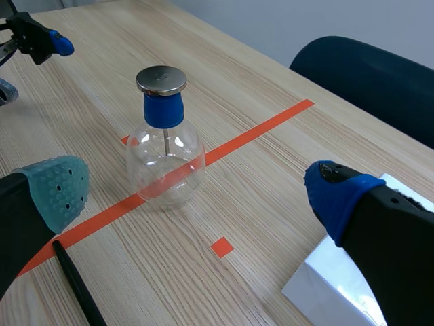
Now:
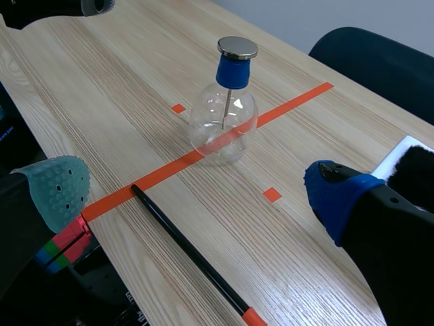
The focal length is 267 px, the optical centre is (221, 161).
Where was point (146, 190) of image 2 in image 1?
[70, 247]
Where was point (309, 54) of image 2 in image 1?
[290, 67]
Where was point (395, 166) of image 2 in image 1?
hidden
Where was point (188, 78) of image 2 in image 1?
hidden
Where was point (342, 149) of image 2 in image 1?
hidden
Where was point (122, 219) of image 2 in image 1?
[34, 286]
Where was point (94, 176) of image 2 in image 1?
hidden
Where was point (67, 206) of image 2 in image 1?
on the gripper
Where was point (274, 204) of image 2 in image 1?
[223, 260]
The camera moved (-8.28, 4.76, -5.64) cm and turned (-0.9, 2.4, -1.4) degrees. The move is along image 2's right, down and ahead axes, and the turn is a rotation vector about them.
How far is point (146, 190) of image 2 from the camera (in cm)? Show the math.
Same point in image 1: (70, 247)
Lens distortion: small
Without the rotation = (70, 247) rotated by (0.9, -2.4, 1.4) degrees = (54, 241)
Disparity in x = 54 − 146 = -92 px
Pixels from centre = 54 − 221 = -167 px
Depth = (focal length × move right − pixels from centre × move ahead) / disparity = (267 × (-8.28) − (-167) × (-5.64)) / (-92) = (-2210.76 − 941.88) / (-92) = -3152.64 / (-92) = 34.3 cm
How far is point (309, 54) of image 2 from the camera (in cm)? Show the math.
Same point in image 1: (290, 67)
Lens distortion: small
Without the rotation = (290, 67) rotated by (0.9, -2.4, 1.4) degrees = (281, 65)
Disparity in x = 281 − 309 = -28 px
Pixels from centre = 281 − 221 = 60 px
Depth = (focal length × move right − pixels from centre × move ahead) / disparity = (267 × (-8.28) − 60 × (-5.64)) / (-28) = (-2210.76 − (-338.4)) / (-28) = -1872.36 / (-28) = 66.9 cm
